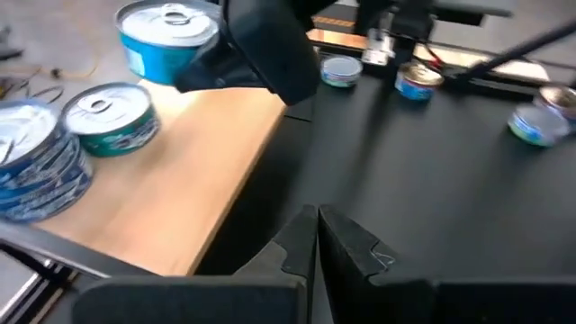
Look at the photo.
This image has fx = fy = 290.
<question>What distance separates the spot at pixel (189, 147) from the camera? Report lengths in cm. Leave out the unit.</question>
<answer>30.3</answer>
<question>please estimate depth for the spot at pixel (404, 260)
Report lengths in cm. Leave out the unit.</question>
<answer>6.4</answer>
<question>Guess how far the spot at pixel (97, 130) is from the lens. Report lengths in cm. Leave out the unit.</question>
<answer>27.2</answer>
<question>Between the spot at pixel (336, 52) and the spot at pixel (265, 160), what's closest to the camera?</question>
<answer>spot at pixel (265, 160)</answer>
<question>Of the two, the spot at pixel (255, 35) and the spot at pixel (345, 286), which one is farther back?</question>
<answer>spot at pixel (255, 35)</answer>
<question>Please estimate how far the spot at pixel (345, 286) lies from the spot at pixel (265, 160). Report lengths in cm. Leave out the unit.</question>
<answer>43.0</answer>
